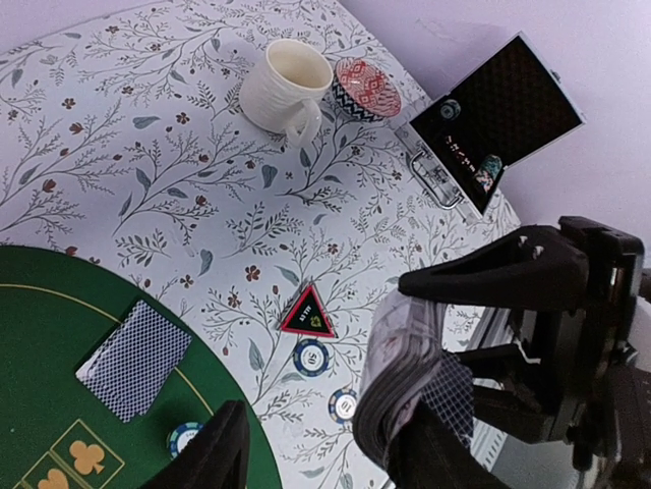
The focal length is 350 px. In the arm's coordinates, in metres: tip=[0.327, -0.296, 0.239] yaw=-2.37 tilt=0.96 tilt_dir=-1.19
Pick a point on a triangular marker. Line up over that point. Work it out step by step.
Triangular marker: at (306, 318)
Where the gripper would land: (201, 389)
Offset right in the image ~ 0.103 m
Offset up in the image ~ 0.080 m
Image right, in the arm's axes = (cos(yaw), sin(yaw)) = (cos(-2.37), sin(-2.37)) = (-0.717, -0.697)
Image up, in the arm's axes = (-sin(yaw), cos(yaw)) = (0.697, -0.717)
Move = offset right * image right + offset up * image up = 0.103 * (-0.717, -0.697) + 0.080 * (0.697, -0.717) = (-0.018, -0.129) m
Goal = tip + move = (0.327, -0.296) + (-0.018, -0.129) = (0.309, -0.425) m
Length of the move = sqrt((-0.018)**2 + (-0.129)**2) = 0.130 m
Lined up before the move (within 0.02 m)? 0.130 >= 0.02, so no
